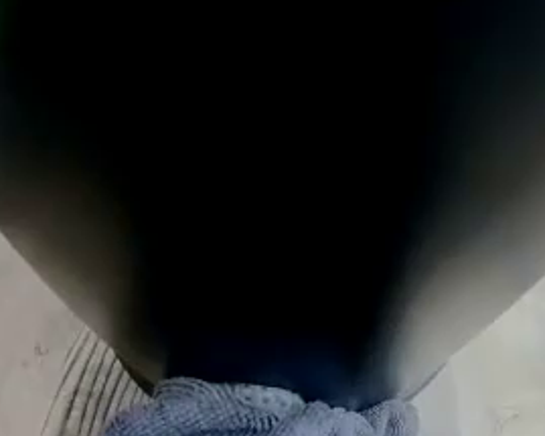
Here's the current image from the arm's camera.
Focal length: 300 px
<question>If you measured straight from the point at (124, 402) to the point at (140, 430) with a ruler, what would you get? (in cm) Round it. Answer in JSON.</question>
<answer>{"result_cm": 7}</answer>
<question>How far off is the point at (106, 384) from the point at (262, 432)? (in cm) Round it. Answer in JSON.</question>
<answer>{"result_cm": 10}</answer>
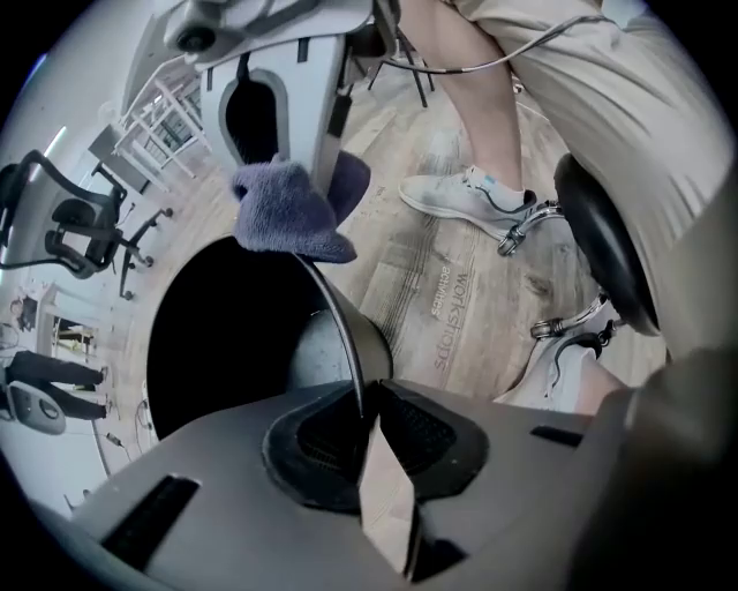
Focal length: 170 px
<question>If you measured straight from the point at (445, 428) to the point at (431, 149) with a ruler, what would you get? (in cm) Round it. Answer in JSON.</question>
<answer>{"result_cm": 70}</answer>
<question>How far off is the point at (483, 299) from the point at (505, 337)? (in cm) Round it. Answer in JSON.</question>
<answer>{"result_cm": 9}</answer>
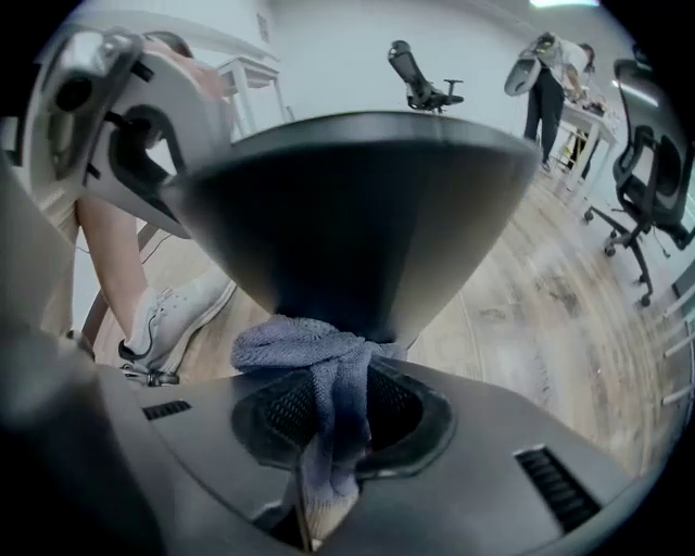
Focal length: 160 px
<question>If you measured straight from the point at (494, 253) to the cloth at (310, 354) with a ruler, what would you get? (in cm) Round it. Answer in JSON.</question>
<answer>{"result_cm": 45}</answer>
<question>How far off is the point at (251, 353) from the point at (422, 342)? (in cm) Round it. Answer in JSON.</question>
<answer>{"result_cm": 23}</answer>
